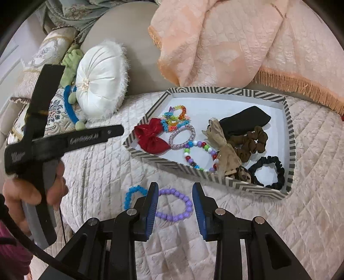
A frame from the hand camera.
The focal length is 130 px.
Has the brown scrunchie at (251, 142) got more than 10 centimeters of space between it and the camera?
Yep.

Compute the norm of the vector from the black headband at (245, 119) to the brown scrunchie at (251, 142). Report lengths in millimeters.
Approx. 58 millimeters.

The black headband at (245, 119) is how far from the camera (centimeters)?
Approx. 21.6 centimeters.

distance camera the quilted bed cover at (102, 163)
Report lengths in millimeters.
Approx. 337 millimeters.

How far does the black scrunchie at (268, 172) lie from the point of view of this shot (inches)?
Approx. 6.8 inches.

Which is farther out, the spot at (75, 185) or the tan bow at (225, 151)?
The spot at (75, 185).

